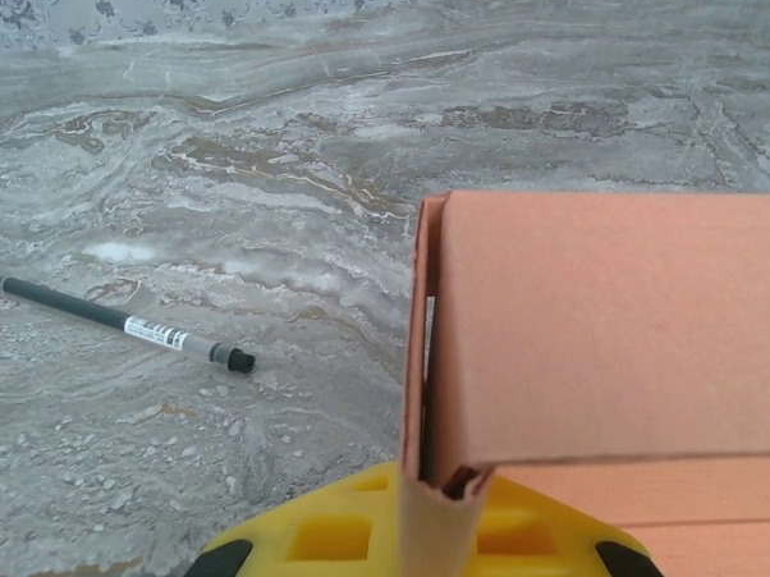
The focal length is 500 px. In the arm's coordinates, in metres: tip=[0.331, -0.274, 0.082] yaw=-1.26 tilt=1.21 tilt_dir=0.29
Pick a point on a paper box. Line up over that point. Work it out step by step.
Paper box: at (614, 331)
Where the gripper would land: (422, 490)
Gap right in the image ≈ 0.018 m
Gap up in the image ≈ -0.006 m (as if seen from straight overhead; perspective puts the point's pixel above the landing spot)
Image right, in the arm's axes = (cos(yaw), sin(yaw)) = (cos(-1.26), sin(-1.26)) = (0.306, -0.952)
Image up, in the arm's axes = (-sin(yaw), cos(yaw)) = (0.952, 0.306)
Move = gap right × image right + gap up × image up = 0.018 × (0.306, -0.952) + (-0.006) × (0.952, 0.306) = (0.000, -0.019) m
Target = tip + move = (0.331, -0.274) + (0.000, -0.019) = (0.331, -0.293) m
Distance to move = √(0.000² + (-0.019)²) = 0.019 m
Already lined up (within 0.02 m)? 0.019 < 0.02, so yes
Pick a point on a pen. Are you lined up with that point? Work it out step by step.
Pen: at (129, 326)
Where the gripper would land: (422, 490)
Gap right in the image ≈ -0.113 m
Gap up in the image ≈ 0.090 m
Image right, in the arm's axes = (cos(yaw), sin(yaw)) = (cos(-1.26), sin(-1.26)) = (0.306, -0.952)
Image up, in the arm's axes = (-sin(yaw), cos(yaw)) = (0.952, 0.306)
Move = gap right × image right + gap up × image up = -0.113 × (0.306, -0.952) + 0.090 × (0.952, 0.306) = (0.051, 0.135) m
Target = tip + move = (0.331, -0.274) + (0.051, 0.135) = (0.382, -0.139) m
Distance to move = √(0.051² + 0.135²) = 0.144 m
Lined up (within 0.02 m)? 0.144 ≥ 0.02, so no
